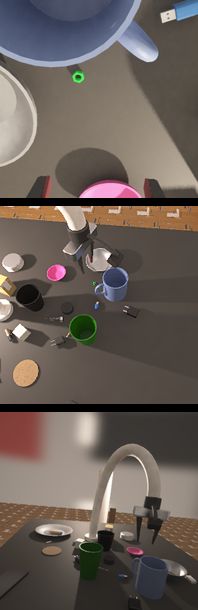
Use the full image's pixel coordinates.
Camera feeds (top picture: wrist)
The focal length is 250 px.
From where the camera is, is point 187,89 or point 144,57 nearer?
point 144,57

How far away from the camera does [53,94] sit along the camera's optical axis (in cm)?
25.0

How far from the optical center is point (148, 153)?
0.287m

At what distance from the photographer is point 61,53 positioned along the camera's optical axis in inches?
5.42

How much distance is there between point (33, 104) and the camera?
0.696 feet

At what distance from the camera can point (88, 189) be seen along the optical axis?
0.948 feet

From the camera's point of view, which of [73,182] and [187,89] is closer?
[187,89]

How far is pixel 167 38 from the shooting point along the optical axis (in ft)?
0.726

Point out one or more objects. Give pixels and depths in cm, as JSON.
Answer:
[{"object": "plug", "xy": [181, 10], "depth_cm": 19.9}, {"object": "nut", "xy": [78, 79], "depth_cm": 23.9}]

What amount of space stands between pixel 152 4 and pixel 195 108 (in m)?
0.116

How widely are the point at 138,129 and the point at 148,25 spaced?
11.1 cm

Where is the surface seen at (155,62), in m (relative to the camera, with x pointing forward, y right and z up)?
(0.232, 0.053, 0.035)

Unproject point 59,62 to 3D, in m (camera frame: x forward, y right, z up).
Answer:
(0.126, -0.020, 0.019)

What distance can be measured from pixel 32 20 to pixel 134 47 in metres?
0.084

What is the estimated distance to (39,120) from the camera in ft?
0.871

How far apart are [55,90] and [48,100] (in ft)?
0.046

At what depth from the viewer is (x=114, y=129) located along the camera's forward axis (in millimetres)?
271

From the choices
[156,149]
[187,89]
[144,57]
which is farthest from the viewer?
[156,149]
